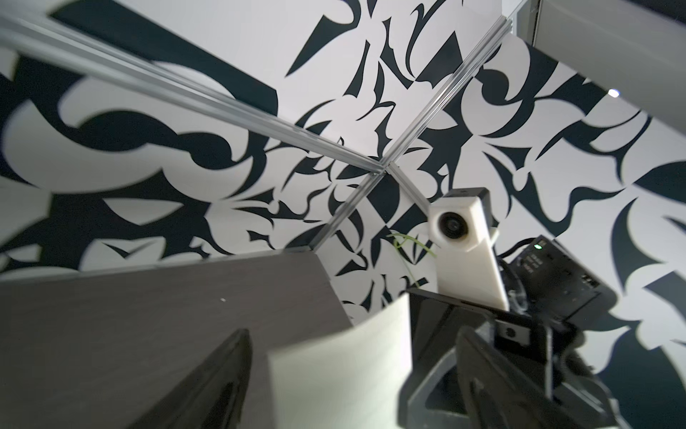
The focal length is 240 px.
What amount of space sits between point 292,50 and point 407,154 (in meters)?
0.535

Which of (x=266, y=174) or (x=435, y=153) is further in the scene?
(x=435, y=153)

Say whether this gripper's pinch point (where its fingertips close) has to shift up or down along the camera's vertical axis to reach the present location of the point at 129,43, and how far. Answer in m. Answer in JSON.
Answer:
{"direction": "up", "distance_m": 0.236}

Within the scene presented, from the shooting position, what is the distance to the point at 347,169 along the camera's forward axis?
0.782 m

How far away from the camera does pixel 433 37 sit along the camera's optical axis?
0.577 meters

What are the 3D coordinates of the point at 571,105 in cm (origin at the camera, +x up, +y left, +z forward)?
(23.5, -55.5, 59.9)

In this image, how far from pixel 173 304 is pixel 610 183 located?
1.020 metres

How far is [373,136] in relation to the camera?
73.2 cm

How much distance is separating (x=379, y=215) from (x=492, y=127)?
433 mm

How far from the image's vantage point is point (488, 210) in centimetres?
16.7

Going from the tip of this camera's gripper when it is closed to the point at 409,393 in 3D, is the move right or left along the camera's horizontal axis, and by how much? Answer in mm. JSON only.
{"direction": "right", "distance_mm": 27}

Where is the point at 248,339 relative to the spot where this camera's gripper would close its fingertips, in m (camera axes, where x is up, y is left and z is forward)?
(0.001, 0.041, 0.000)

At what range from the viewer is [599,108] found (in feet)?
1.864

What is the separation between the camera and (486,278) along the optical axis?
0.168 metres

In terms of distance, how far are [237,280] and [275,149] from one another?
36.3 centimetres

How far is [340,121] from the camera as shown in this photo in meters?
0.604

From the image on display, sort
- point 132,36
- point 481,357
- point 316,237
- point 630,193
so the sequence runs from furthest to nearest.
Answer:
point 316,237 → point 630,193 → point 132,36 → point 481,357

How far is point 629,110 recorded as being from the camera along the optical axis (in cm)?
53.7

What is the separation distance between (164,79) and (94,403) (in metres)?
0.465

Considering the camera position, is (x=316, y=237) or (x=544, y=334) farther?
(x=316, y=237)

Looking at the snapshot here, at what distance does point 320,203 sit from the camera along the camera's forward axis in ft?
2.754

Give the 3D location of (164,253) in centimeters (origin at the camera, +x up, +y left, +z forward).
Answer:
(-10.5, 44.1, 56.8)

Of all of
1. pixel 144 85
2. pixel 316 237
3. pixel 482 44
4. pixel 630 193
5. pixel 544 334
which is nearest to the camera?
pixel 544 334

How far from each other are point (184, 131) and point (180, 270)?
13.58 inches

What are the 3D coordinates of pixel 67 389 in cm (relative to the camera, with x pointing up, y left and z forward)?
(-25.6, 42.1, 35.8)

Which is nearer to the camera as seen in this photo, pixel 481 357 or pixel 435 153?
pixel 481 357

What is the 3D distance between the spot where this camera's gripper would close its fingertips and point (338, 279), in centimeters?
90.5
